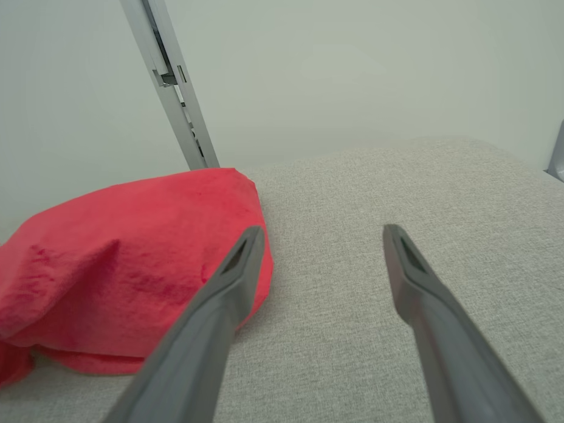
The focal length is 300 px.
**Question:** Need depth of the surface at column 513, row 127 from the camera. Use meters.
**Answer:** 0.726 meters

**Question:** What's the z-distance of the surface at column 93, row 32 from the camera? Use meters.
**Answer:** 0.630 meters

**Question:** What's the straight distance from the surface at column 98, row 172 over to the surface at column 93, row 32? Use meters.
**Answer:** 0.324 meters

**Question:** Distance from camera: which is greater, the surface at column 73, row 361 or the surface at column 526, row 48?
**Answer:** The surface at column 526, row 48

